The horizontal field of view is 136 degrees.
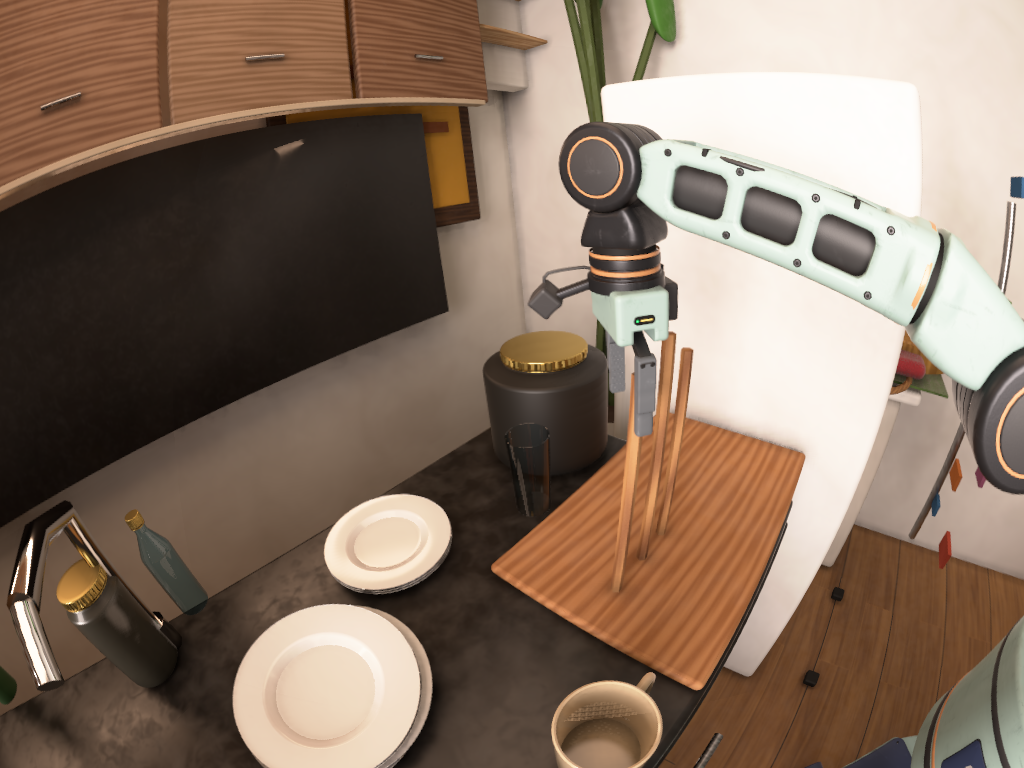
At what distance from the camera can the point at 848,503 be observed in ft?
2.250

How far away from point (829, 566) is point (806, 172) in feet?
5.246

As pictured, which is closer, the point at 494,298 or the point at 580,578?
the point at 580,578

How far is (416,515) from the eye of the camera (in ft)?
2.316

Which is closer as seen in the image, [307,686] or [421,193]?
[307,686]

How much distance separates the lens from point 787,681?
0.988m

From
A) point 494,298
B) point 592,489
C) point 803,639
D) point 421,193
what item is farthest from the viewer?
point 494,298

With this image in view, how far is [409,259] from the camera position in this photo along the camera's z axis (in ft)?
5.612

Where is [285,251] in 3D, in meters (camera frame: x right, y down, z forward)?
(-0.792, -0.463, 1.318)

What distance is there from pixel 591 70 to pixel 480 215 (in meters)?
0.967

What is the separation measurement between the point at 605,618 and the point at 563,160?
1.710ft

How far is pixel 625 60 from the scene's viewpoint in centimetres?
144.6

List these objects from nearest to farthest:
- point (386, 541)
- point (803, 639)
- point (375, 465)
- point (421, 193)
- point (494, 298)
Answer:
point (386, 541) < point (803, 639) < point (421, 193) < point (375, 465) < point (494, 298)

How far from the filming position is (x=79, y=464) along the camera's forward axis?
2.900 ft

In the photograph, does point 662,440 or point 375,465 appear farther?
point 375,465

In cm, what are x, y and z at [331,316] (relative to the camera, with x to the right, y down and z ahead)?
(-68.1, -25.5, 151.9)

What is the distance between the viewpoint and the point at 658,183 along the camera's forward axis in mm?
274

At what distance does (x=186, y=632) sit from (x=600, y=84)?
6.067 ft

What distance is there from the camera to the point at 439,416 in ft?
7.245

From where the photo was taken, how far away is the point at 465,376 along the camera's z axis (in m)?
2.277

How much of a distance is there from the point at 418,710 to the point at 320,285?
1.430m

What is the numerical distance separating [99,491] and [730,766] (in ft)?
7.452

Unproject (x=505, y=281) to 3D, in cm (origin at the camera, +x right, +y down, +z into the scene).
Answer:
(-3.6, -56.2, 232.2)
